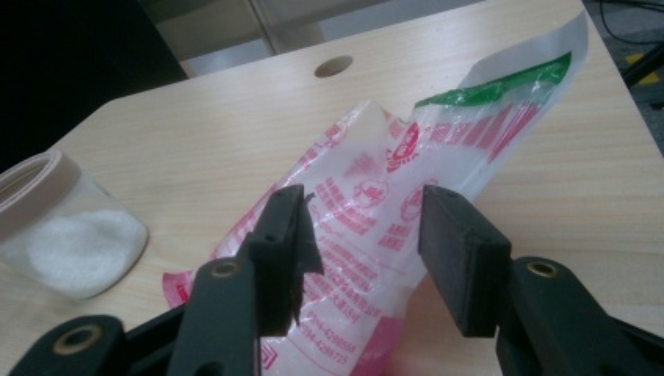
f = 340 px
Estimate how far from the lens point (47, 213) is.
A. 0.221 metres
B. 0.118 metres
A. 0.221 metres
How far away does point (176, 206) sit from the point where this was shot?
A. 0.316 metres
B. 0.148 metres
A. 0.316 metres
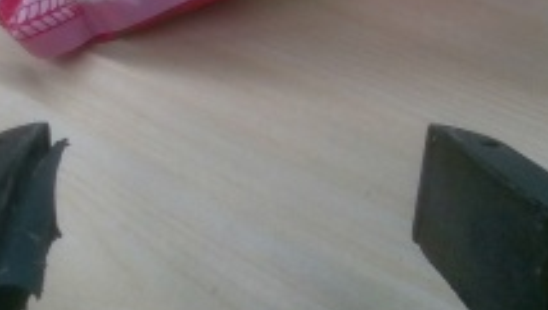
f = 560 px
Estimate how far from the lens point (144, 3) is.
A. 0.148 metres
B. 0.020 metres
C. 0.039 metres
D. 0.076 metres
A. 0.148 metres
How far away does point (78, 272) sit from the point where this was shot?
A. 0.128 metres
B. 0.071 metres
A. 0.128 metres
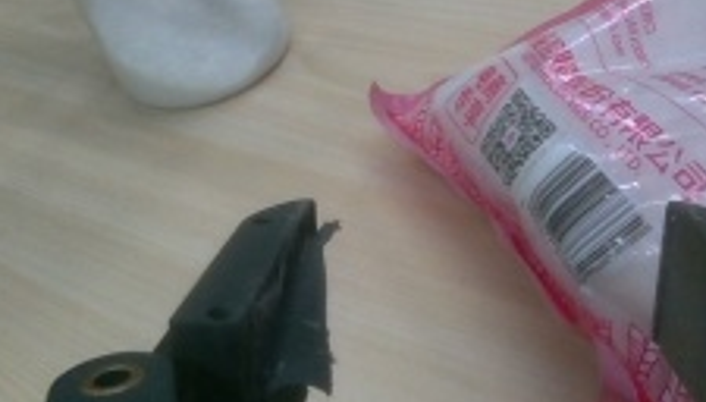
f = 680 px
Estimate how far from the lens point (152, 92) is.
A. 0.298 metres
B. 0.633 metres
A. 0.298 metres
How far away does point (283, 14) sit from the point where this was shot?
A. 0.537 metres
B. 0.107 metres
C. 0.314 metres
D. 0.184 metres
C. 0.314 metres
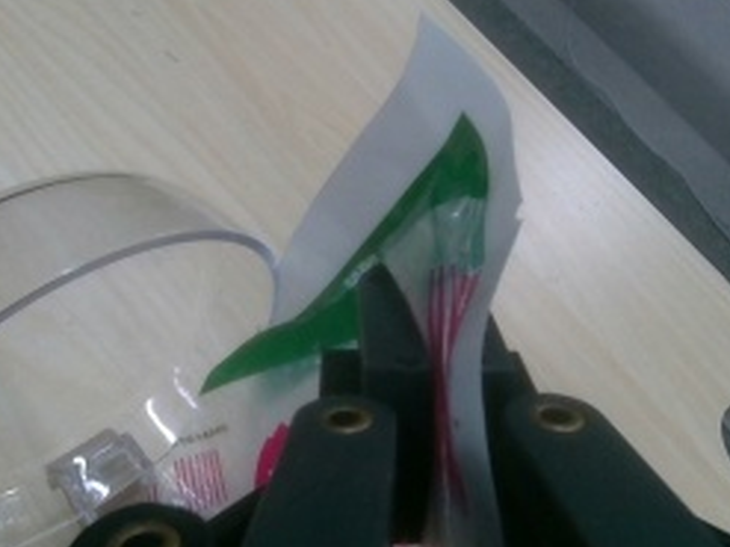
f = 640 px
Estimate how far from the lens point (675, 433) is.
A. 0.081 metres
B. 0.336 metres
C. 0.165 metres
B. 0.336 metres
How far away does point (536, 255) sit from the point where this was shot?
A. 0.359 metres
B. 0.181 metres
A. 0.359 metres
